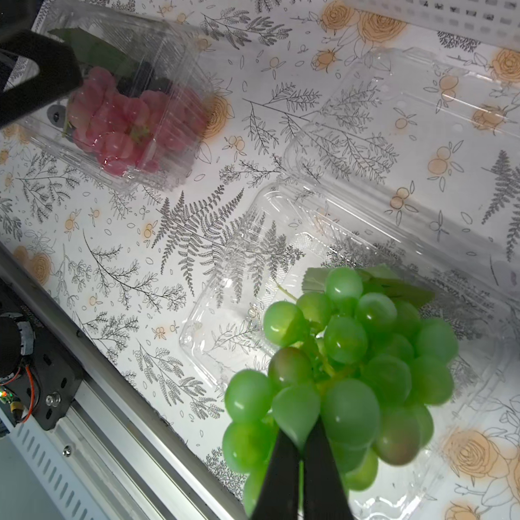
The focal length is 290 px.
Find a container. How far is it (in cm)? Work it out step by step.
Location: (418, 123)
Edge pixels: (261, 191), (515, 339)
Size in the image = sqrt((515 - 261)^2 + (339 - 191)^2) = 294 px
True size: about 21.1 cm
Depth = focal length * true size / size in the image = 290 * 21.1 / 294 = 20.8 cm
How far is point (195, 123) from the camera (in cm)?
26.7
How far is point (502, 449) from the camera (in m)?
0.18
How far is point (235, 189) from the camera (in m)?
0.27
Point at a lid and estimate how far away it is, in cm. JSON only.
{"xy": [441, 152], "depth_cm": 21.3}
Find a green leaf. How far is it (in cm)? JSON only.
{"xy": [100, 51], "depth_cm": 25.9}
